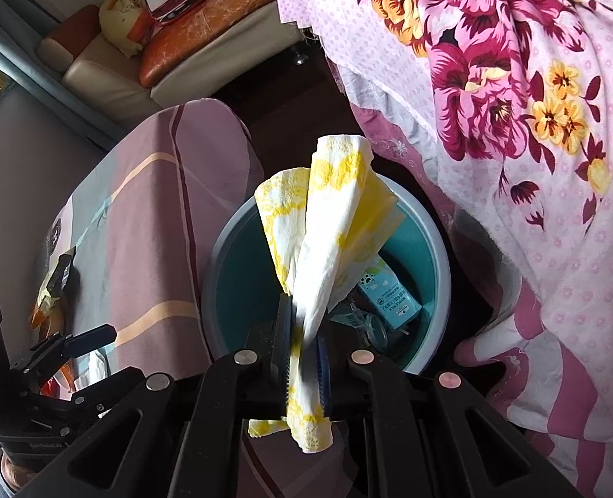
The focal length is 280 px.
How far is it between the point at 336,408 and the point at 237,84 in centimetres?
136.4

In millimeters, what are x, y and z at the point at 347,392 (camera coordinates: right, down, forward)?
(11, 38, 68)

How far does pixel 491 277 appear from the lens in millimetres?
313

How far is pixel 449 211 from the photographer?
14.36 inches

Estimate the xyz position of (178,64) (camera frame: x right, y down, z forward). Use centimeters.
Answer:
(-47.1, -67.5, 80.3)

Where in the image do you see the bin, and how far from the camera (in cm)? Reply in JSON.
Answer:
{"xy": [443, 267], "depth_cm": 20.0}

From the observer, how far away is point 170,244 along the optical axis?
0.265m

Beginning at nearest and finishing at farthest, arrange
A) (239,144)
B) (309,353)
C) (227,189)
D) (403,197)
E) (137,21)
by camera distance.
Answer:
(309,353) < (403,197) < (227,189) < (239,144) < (137,21)

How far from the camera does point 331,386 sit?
70mm

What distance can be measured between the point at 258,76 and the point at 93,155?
2.747 ft

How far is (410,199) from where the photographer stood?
22.6 cm

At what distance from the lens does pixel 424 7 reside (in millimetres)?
140

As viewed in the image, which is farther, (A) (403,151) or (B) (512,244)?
(A) (403,151)

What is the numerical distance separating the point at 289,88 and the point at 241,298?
1.002m

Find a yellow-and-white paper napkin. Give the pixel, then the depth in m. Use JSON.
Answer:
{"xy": [332, 221], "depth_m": 0.099}

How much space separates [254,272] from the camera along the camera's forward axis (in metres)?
0.333

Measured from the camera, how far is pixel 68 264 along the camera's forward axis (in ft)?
1.068

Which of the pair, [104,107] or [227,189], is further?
[104,107]

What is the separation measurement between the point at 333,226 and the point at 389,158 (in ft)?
1.580
